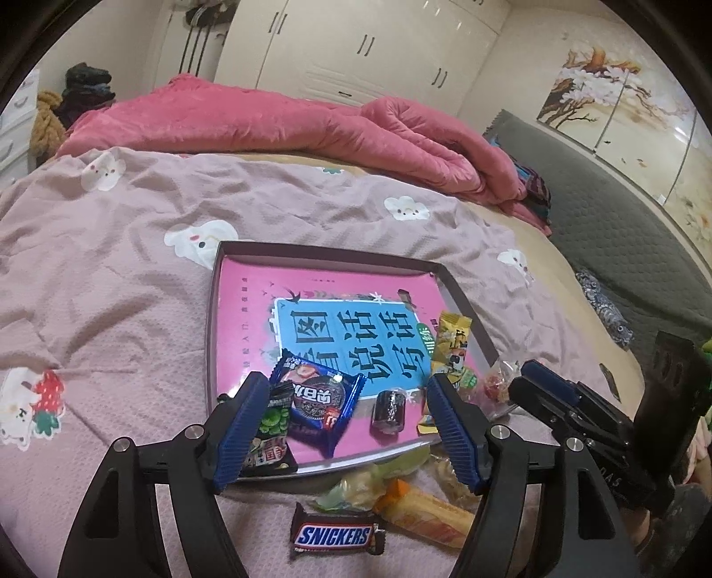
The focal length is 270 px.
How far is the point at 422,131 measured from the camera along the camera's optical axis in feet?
2.731

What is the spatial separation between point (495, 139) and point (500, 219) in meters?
0.855

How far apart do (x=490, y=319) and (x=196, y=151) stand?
0.639 m

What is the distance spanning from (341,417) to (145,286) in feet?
0.699

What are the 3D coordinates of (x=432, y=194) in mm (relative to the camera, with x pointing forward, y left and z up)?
(550, -180, 241)

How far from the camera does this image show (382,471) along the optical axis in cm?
15.7

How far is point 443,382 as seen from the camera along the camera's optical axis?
105 mm

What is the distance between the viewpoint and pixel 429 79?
1.919m

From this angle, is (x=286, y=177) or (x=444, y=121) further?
(x=444, y=121)

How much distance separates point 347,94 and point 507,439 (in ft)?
8.975

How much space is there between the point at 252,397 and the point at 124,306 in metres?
0.194

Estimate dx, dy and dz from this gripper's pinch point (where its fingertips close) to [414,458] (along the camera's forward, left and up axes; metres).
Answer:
(0.032, -0.044, -0.070)

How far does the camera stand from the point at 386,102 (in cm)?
79.4

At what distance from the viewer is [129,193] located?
0.921ft

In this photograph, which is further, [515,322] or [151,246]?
[515,322]

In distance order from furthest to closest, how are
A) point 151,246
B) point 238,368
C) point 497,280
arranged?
1. point 497,280
2. point 151,246
3. point 238,368

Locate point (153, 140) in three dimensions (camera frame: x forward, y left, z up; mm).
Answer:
(372, 397, 332)

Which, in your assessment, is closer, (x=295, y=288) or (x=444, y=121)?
(x=295, y=288)

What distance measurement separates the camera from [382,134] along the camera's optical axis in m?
0.670

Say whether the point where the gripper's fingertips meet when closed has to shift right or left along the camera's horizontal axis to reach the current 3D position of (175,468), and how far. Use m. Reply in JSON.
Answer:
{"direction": "left", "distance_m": 0.047}

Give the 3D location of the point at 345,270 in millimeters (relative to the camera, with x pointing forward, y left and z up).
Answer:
(338, 6, 43)

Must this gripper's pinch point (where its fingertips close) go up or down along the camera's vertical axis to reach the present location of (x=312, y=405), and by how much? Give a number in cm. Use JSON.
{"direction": "down", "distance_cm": 3.8}

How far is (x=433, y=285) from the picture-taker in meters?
0.375

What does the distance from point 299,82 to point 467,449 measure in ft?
8.760

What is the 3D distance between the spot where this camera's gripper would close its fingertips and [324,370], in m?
0.083

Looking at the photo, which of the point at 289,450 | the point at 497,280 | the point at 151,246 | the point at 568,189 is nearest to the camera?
the point at 289,450

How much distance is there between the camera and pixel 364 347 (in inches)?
10.65
